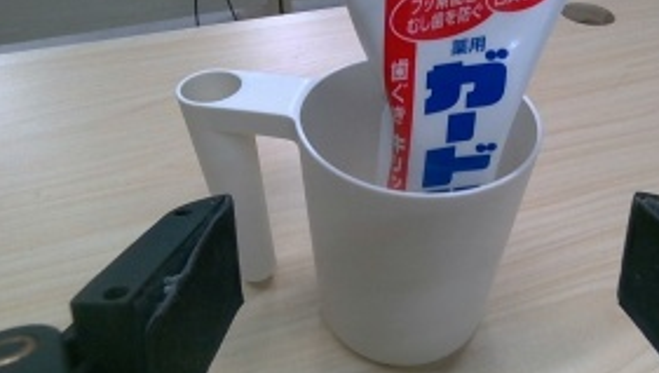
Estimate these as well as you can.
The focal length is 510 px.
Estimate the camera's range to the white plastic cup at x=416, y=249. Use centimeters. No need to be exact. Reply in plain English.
The white plastic cup at x=416, y=249 appears at a camera distance of 14 centimetres.

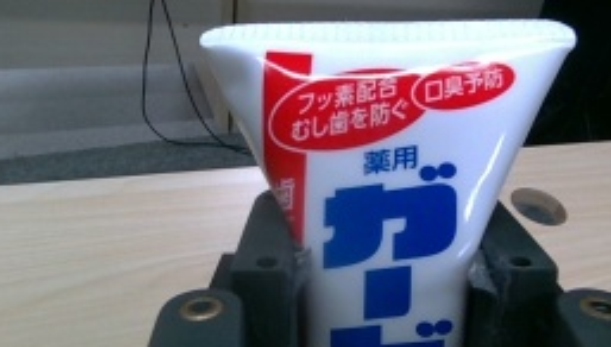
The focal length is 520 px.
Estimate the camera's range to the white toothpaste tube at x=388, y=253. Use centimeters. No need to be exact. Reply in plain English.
The white toothpaste tube at x=388, y=253 appears at a camera distance of 8 centimetres.

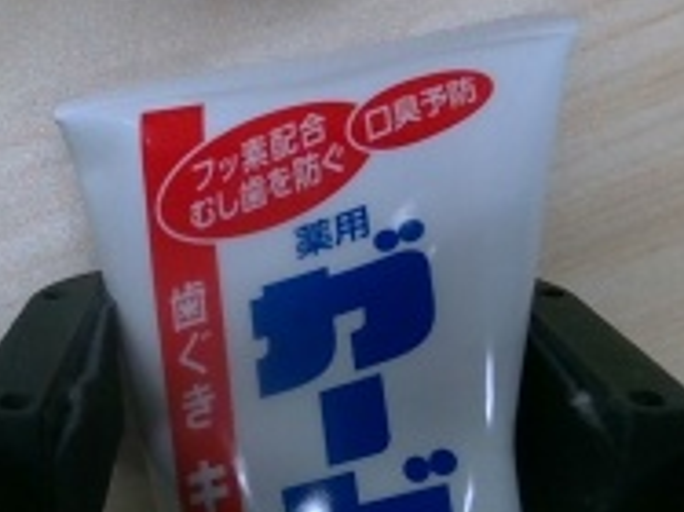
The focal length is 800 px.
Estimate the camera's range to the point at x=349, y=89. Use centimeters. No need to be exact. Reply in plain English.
The point at x=349, y=89 appears at a camera distance of 9 centimetres.

